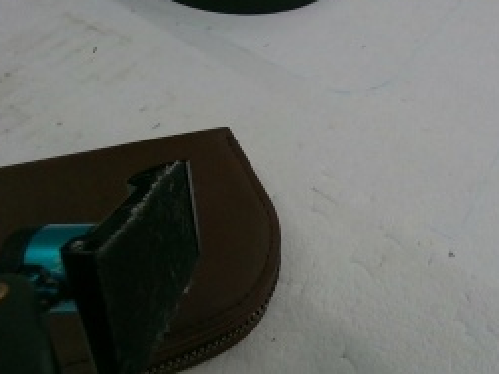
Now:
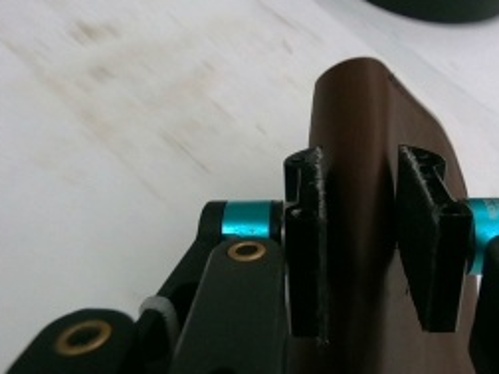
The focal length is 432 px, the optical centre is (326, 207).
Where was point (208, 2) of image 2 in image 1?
[14, 21]
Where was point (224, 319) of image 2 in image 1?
on the gripper
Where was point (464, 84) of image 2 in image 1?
[275, 59]
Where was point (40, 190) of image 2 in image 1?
out of view
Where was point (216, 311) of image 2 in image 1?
on the gripper
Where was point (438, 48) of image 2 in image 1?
[251, 33]
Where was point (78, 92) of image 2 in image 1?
out of view
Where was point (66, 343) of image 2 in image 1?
on the gripper
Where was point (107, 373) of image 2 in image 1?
on the gripper
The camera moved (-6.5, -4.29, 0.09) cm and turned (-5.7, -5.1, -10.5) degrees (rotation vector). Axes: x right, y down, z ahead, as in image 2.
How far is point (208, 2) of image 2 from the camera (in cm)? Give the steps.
Match in image 1: (14, 21)
Lens distortion: small
With the camera's turn undone = (14, 21) rotated by (5.7, 5.1, 10.5) degrees = (96, -71)
Parallax in x = 96 - 208 = -112 px
Pixels from centre = 96 - 326 = -230 px
Depth = (focal length * move right - pixels from centre * move ahead) / parallax = (432 * (-6.5) - (-230) * 0.09) / (-112) = (-2808 - (-20.7)) / (-112) = -2787.3 / (-112) = 24.9 cm
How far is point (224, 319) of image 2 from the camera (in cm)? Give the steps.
Match in image 1: it moves with the camera, so can't triangulate
Depth by eye ≈ 6.1 cm
